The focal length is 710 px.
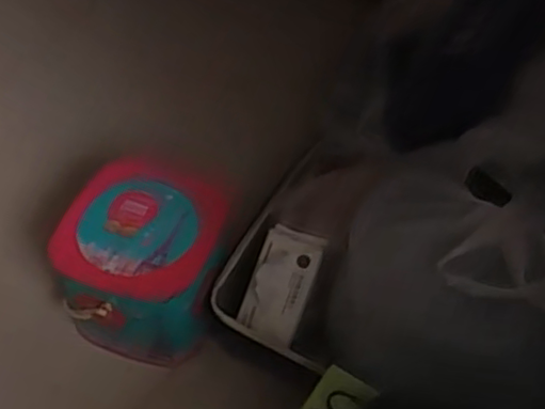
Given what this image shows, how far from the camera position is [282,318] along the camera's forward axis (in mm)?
1181

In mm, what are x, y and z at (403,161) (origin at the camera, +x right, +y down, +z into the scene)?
(215, -70, 1157)

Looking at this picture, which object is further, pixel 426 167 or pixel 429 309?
pixel 426 167

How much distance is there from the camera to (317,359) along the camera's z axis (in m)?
1.093

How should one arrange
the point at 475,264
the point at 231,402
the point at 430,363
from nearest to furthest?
the point at 475,264, the point at 430,363, the point at 231,402

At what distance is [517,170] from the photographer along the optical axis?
0.980 metres

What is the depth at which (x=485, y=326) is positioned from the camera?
938 millimetres

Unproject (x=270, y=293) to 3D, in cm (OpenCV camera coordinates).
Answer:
(-0.3, 14.7, 117.3)

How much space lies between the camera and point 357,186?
3.946 feet

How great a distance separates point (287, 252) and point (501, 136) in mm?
382

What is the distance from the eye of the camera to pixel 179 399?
1166 mm

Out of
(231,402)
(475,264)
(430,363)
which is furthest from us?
(231,402)

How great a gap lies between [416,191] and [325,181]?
0.242 m

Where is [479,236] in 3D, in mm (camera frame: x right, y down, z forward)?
(261, 40, 889)

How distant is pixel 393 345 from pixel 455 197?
0.231 meters

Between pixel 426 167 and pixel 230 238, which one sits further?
pixel 230 238

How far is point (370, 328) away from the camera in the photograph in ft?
3.362

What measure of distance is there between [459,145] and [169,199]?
0.465 meters

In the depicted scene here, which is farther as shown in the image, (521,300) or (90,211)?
(90,211)

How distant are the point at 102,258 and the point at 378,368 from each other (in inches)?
17.89

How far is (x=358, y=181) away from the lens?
121.7cm

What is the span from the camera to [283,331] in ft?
3.907

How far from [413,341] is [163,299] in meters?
0.370
